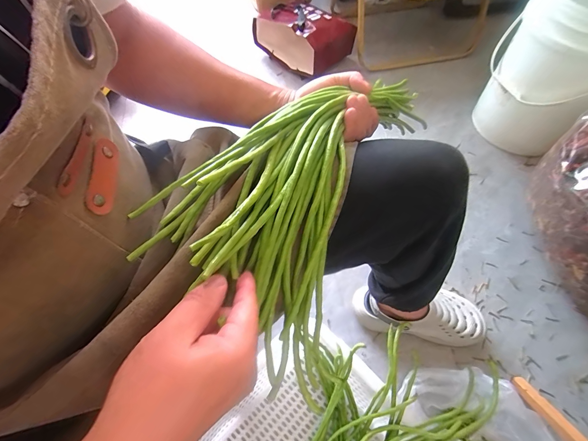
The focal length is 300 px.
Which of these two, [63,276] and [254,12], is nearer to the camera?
[63,276]

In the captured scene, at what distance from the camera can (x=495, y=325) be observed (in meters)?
0.686

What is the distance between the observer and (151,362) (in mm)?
174

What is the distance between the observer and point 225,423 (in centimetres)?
58.0

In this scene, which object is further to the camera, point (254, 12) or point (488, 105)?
point (254, 12)

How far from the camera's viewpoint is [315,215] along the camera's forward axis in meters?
0.287

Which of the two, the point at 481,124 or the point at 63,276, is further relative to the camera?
the point at 481,124

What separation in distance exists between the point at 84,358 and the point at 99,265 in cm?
6.3

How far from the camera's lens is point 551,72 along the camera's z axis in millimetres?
702

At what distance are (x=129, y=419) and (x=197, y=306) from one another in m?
0.068

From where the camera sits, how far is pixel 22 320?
181 mm

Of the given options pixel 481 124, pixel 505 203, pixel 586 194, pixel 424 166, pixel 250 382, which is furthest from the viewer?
pixel 481 124

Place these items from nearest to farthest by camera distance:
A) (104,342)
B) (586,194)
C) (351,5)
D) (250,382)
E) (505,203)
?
(250,382) < (104,342) < (586,194) < (505,203) < (351,5)

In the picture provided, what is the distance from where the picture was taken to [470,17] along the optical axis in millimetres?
1272

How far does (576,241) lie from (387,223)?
0.537 m

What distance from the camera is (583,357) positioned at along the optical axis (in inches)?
25.29

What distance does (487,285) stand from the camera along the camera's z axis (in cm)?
72.6

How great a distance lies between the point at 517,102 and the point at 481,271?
1.553 feet

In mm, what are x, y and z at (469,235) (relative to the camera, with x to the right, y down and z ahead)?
(479, 41, 807)

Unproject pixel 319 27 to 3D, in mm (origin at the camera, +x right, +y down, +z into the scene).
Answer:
(95, -711, 1090)

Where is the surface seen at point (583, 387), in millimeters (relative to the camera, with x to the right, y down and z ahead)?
(605, 348, 617)

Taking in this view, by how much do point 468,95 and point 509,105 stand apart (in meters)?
0.247

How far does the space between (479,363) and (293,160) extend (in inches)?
26.00
